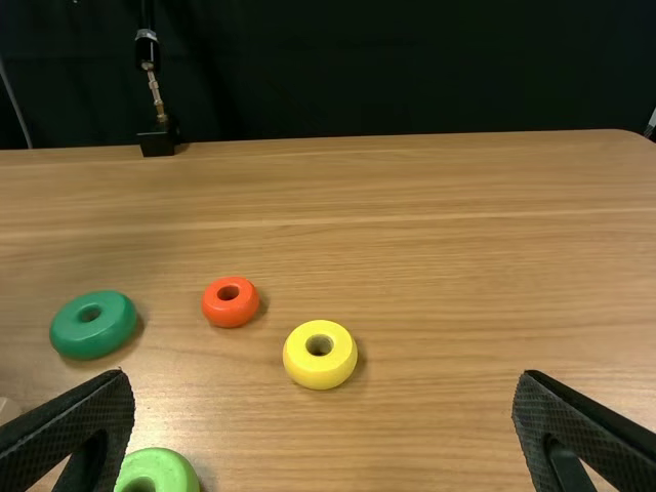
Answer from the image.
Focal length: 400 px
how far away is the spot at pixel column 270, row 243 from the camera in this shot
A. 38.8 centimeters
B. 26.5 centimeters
A. 38.8 centimeters
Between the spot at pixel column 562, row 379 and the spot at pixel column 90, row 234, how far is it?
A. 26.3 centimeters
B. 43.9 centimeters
B. 43.9 centimeters
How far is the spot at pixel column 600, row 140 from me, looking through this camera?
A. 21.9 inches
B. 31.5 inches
A. 21.9 inches
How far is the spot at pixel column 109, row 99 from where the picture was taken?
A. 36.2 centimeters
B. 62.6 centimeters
B. 62.6 centimeters
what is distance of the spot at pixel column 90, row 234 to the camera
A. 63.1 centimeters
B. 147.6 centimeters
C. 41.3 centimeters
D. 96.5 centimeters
C. 41.3 centimeters
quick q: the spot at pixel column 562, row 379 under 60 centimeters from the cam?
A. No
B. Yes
B. Yes
